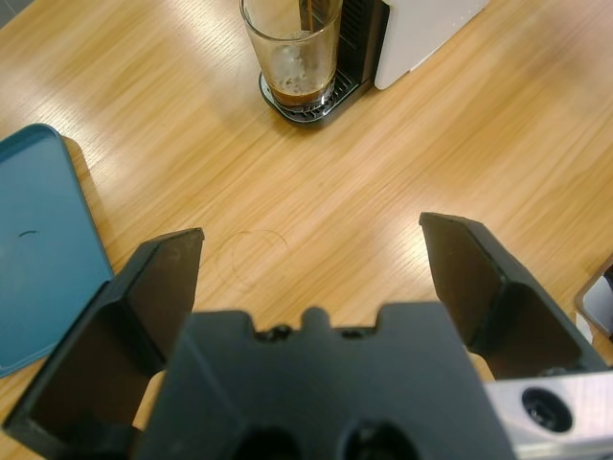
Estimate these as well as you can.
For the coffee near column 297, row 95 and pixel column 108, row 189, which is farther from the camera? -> Pixel column 108, row 189, I'd say.
